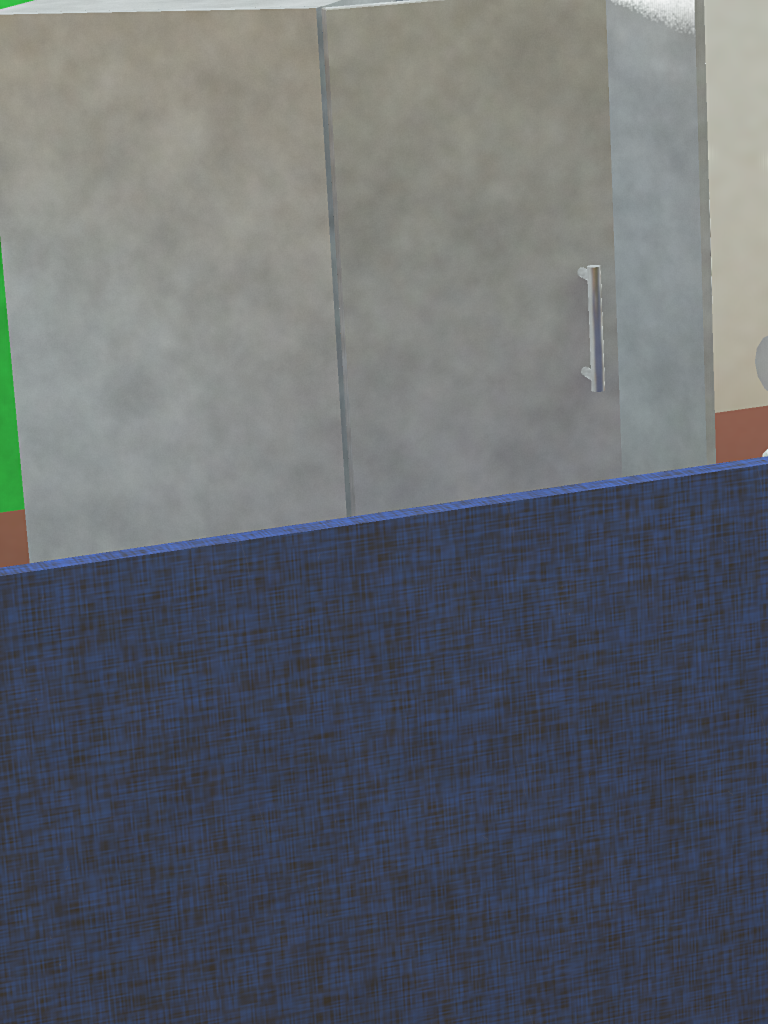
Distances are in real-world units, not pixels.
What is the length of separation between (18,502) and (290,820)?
2.34 metres

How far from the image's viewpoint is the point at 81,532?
8.315ft

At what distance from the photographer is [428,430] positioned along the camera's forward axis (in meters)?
2.44

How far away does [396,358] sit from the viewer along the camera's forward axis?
95.30 inches

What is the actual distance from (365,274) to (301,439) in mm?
150

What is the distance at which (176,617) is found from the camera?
2029 mm

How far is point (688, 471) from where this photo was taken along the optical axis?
214.3cm

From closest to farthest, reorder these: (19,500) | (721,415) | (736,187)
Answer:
(721,415)
(19,500)
(736,187)

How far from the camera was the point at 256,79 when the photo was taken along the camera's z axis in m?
2.37

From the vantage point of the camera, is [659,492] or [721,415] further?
[721,415]

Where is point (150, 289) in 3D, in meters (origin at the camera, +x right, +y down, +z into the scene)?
(-0.192, -0.183, 2.452)

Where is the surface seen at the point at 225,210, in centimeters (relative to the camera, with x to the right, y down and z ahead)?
(-12.8, -24.4, 241.2)

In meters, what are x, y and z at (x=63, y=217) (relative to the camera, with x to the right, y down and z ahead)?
(-0.264, -0.243, 2.460)

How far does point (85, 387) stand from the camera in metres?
2.50

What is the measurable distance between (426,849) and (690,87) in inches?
33.20

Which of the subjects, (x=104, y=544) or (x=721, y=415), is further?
(x=721, y=415)

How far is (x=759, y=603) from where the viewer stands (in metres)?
2.18

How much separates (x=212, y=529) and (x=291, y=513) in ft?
0.24

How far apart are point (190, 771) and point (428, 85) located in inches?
24.74

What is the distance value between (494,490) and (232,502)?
0.22 meters

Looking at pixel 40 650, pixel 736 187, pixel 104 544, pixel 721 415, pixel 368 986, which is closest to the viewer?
pixel 40 650

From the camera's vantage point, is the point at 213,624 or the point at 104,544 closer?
the point at 213,624

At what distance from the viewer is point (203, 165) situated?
94.77 inches
